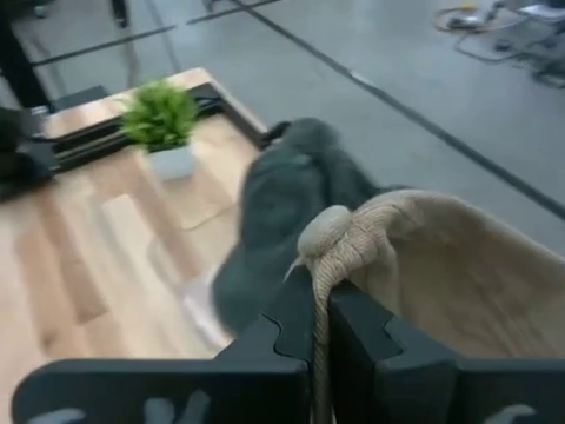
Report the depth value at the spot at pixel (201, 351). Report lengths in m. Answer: Roughly 0.440 m.
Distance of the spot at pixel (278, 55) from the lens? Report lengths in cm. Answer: Roughly 259.9 cm.
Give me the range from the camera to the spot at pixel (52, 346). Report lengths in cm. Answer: Roughly 44.0 cm.
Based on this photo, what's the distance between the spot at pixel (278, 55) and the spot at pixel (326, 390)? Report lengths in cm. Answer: Roughly 274.4 cm.
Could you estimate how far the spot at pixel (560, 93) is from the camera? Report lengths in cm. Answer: Roughly 228.2 cm.
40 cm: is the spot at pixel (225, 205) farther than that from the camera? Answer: Yes.
